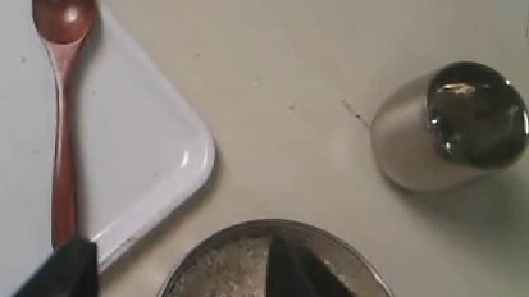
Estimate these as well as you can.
Q: lateral offset of the cup at (454, 126) from the end effector's fingertips.
Laterally, the cup at (454, 126) lies away from the gripper tips by 16.4 centimetres to the right.
Still short of the cup at (454, 126) after the jaws advance 30 centimetres straight ahead?
Nope
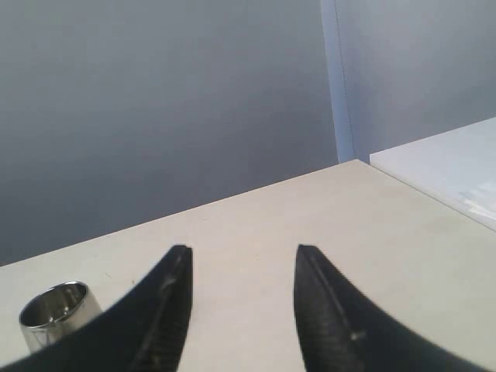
Q: lateral offset of the cup at (53, 311) from the end effector's fingertips.
Laterally, the cup at (53, 311) lies away from the gripper tips by 20.2 centimetres to the left.
Still short of the cup at (53, 311) after the jaws advance 50 centimetres straight ahead?
Nope
